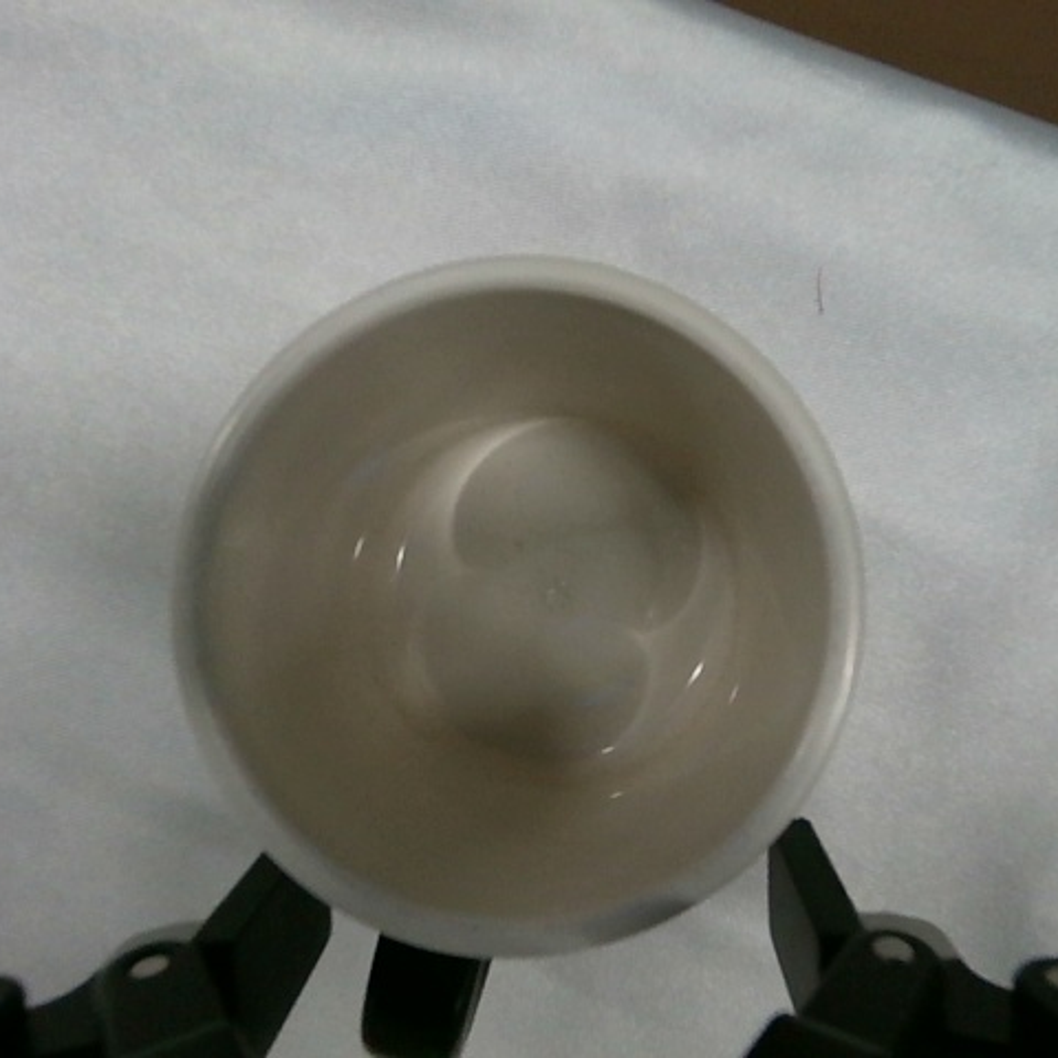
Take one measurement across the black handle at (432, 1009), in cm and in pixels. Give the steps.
Real span ≈ 1.7 cm
Edges: (366, 993), (473, 1019)
Apparent span = √((473 - 366)² + (1019 - 993)²) = 110 px
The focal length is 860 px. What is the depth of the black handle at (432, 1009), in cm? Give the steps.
Distance = focal length · real span / apparent span = 860 · 1.7 / 110 = 13.3 cm
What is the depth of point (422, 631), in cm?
19.8
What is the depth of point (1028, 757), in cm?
19.4
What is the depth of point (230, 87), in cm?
21.2
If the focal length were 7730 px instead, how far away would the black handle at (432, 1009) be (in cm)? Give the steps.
Distance = focal length · real span / apparent span = 7730 · 1.7 / 110 = 119.5 cm
